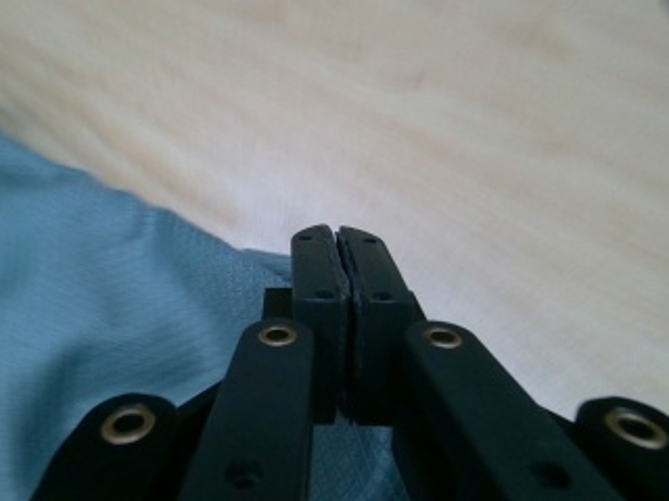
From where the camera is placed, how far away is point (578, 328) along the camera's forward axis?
0.522ft

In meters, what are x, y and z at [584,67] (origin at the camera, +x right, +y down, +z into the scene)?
(0.118, -0.087, 0.225)

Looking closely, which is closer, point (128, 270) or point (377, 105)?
point (128, 270)

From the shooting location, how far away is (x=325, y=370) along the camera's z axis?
0.270ft

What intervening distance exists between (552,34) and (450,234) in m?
0.137

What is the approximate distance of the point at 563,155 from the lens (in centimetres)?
19.7

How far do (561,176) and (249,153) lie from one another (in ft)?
0.415

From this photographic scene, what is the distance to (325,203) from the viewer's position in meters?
0.175

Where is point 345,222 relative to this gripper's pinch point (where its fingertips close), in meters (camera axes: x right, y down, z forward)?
(0.005, -0.019, 0.059)

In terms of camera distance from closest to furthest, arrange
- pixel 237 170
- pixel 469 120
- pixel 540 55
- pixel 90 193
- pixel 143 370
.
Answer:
pixel 143 370 → pixel 90 193 → pixel 237 170 → pixel 469 120 → pixel 540 55

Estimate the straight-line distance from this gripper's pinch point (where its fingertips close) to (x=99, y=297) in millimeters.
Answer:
71

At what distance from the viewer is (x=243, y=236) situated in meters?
0.165

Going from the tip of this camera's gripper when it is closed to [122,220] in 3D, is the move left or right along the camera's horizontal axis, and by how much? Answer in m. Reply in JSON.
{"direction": "left", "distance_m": 0.066}

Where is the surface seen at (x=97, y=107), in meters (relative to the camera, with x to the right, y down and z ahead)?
(-0.105, -0.063, 0.191)

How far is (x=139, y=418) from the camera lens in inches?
2.33

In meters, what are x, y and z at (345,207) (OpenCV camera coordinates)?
(0.004, -0.016, 0.175)

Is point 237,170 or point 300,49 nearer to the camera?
point 237,170

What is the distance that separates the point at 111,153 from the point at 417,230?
12.7cm

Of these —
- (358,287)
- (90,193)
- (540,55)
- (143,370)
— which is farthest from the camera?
(540,55)

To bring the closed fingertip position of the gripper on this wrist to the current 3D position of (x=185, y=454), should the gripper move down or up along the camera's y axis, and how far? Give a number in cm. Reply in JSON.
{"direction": "down", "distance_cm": 1.8}

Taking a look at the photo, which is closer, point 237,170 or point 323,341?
point 323,341

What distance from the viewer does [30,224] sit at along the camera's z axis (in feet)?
0.458

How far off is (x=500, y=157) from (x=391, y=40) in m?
0.082

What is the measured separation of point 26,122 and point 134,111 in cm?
4.7

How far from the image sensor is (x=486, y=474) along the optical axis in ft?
0.166

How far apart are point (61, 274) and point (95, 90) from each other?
10.4 cm

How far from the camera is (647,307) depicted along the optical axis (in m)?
0.165
